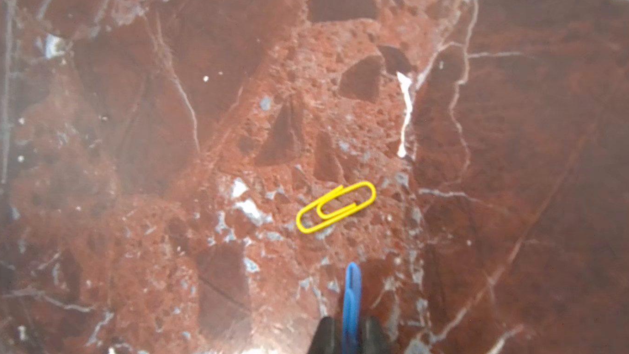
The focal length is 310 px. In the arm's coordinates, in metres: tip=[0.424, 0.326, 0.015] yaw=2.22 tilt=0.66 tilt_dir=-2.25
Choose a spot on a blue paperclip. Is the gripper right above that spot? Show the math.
Blue paperclip: at (352, 300)
Going straight down, the gripper lands at: (350, 327)
Gap right in the image ≈ 0.000 m
Gap up in the image ≈ 0.007 m
Image right, in the arm's axes = (cos(yaw), sin(yaw)) = (cos(2.22), sin(2.22)) = (-0.605, 0.797)
Image up, in the arm's axes = (-sin(yaw), cos(yaw)) = (-0.797, -0.605)
Move = gap right × image right + gap up × image up = 0.000 × (-0.605, 0.797) + 0.007 × (-0.797, -0.605) = (-0.006, -0.004) m
Target = tip + move = (0.424, 0.326) + (-0.006, -0.004) = (0.418, 0.322) m
Length of the move = √((-0.006)² + (-0.004)²) = 0.007 m
Lined up (within 0.02 m)? 0.007 < 0.02, so yes
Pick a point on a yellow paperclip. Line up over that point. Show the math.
Yellow paperclip: at (335, 207)
Going straight down, the gripper lands at: (350, 327)
Gap right in the image ≈ -0.005 m
Gap up in the image ≈ 0.034 m
Image right, in the arm's axes = (cos(yaw), sin(yaw)) = (cos(2.22), sin(2.22)) = (-0.605, 0.797)
Image up, in the arm's axes = (-sin(yaw), cos(yaw)) = (-0.797, -0.605)
Move = gap right × image right + gap up × image up = -0.005 × (-0.605, 0.797) + 0.034 × (-0.797, -0.605) = (-0.024, -0.025) m
Target = tip + move = (0.424, 0.326) + (-0.024, -0.025) = (0.400, 0.301) m
Length of the move = √((-0.024)² + (-0.025)²) = 0.035 m
Lined up before the move (within 0.02 m)? 0.035 ≥ 0.02, so no
